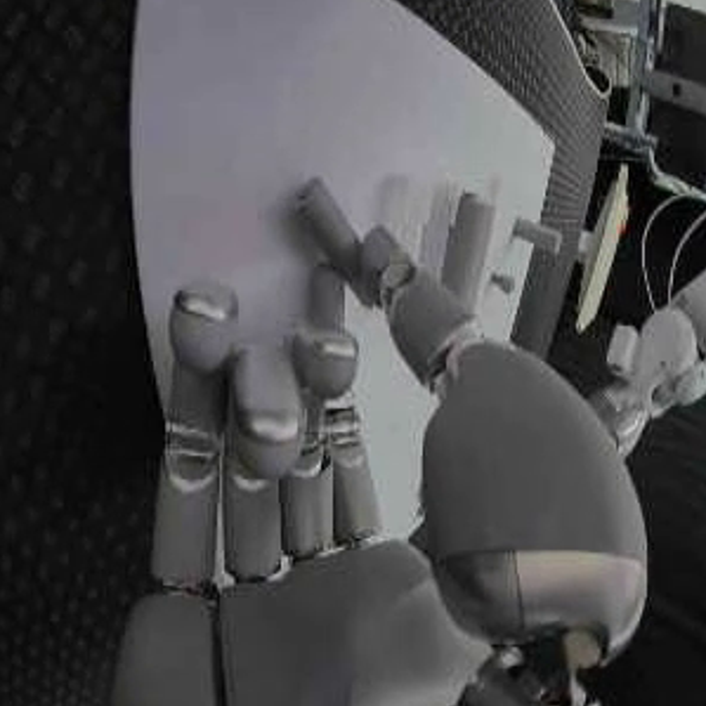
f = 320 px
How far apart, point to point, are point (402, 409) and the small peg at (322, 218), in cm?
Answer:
around 15.3 cm
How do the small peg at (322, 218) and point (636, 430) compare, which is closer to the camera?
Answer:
the small peg at (322, 218)
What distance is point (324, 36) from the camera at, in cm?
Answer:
around 10.1 cm
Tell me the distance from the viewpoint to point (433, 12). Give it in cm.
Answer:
around 13.1 cm
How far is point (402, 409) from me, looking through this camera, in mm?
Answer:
around 241 mm
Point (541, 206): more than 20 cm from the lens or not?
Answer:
yes
